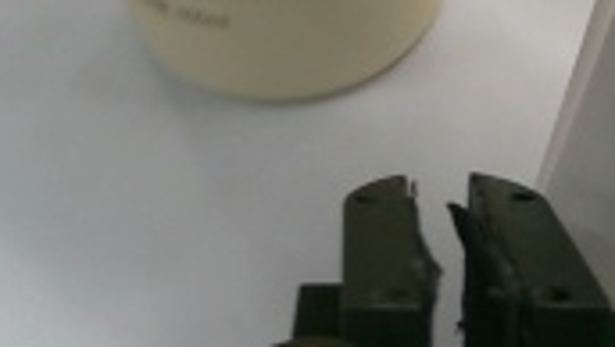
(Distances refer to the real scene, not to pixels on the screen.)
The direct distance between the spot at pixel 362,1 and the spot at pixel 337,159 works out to 3.4cm.
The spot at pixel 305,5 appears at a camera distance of 15.4cm.
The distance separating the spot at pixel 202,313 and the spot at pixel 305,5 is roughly 6.4cm.
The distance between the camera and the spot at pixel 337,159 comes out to 17.1cm.
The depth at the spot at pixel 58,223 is 16.9cm.
